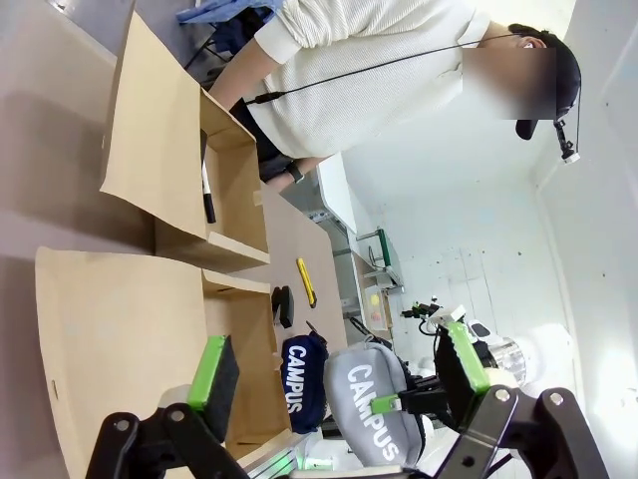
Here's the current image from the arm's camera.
**Question:** Given the spot at [489, 272] and the spot at [215, 303], return the one closer to the camera.
**Answer:** spot at [215, 303]

**Question:** Depth reading at the spot at [46, 406], in m? No need to be exact. Just the number.
**Answer:** 0.24

**Question:** how far between the spot at [124, 382] and the spot at [249, 303]
Give it in m. No need to be exact. Just the number.
**Answer:** 0.33

**Question:** Is the spot at [124, 382] more in the foreground than the spot at [160, 251]? Answer yes or no.
**Answer:** yes

**Question:** Of the spot at [249, 303] and the spot at [192, 31], which one is farther from the camera?
**Answer:** spot at [192, 31]

**Question:** distance from the spot at [489, 272] to the spot at [160, 251], in m? No need to be exact. Just the number.
**Answer:** 3.62

